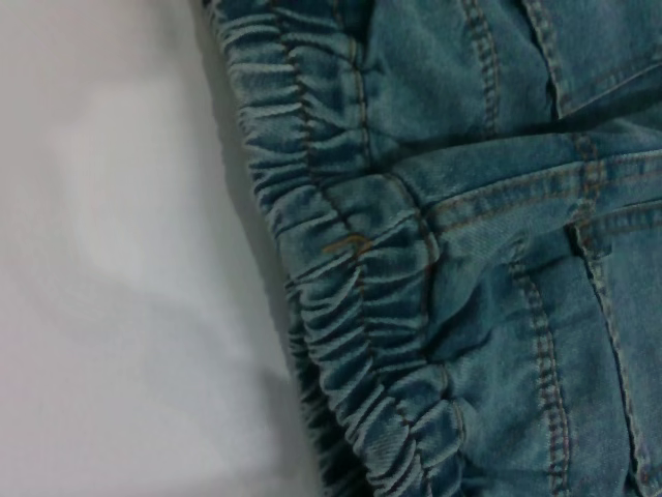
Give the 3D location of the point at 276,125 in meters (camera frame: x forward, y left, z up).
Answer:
(0.194, 0.015, 0.039)

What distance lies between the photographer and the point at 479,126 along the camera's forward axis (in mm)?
249

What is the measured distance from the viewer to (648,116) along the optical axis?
29.7 cm

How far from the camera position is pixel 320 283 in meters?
0.187

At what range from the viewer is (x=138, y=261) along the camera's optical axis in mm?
178

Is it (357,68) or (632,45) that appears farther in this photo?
(632,45)

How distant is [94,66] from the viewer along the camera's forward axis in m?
0.177

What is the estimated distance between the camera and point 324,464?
0.198 meters

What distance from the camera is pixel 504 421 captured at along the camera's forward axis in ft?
0.756

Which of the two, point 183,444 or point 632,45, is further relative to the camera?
point 632,45

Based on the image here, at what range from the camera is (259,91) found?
19.2 cm

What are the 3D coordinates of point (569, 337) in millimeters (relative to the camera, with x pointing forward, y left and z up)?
(257, -99, -34)

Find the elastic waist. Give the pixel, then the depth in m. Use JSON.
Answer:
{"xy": [352, 300], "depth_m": 0.192}

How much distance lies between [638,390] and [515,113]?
0.135 meters

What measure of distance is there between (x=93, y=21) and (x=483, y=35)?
0.148m

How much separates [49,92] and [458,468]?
17.1 cm

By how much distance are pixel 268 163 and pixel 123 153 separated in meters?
0.042
